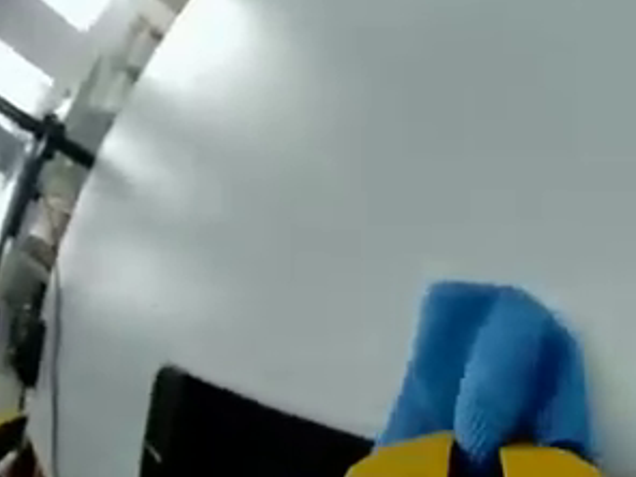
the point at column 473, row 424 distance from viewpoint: 0.096 m
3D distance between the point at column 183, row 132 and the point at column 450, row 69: 0.284 m
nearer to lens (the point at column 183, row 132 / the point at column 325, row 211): the point at column 325, row 211
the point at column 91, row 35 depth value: 3.962 m
